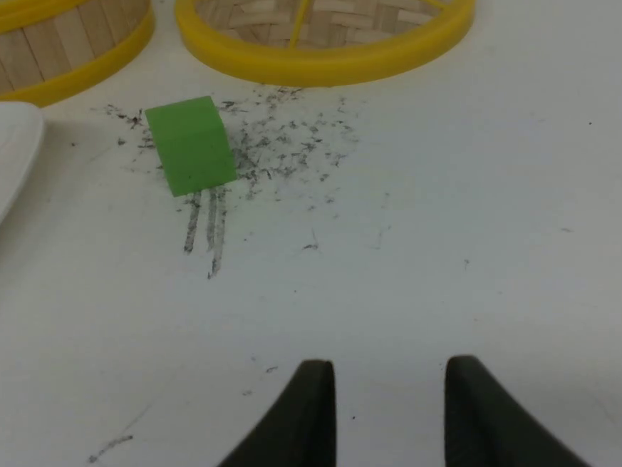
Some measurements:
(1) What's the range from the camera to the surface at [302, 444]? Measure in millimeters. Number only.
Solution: 86
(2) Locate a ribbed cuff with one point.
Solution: not in the image
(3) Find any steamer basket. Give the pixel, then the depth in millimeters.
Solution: [13, 50], 400 millimeters
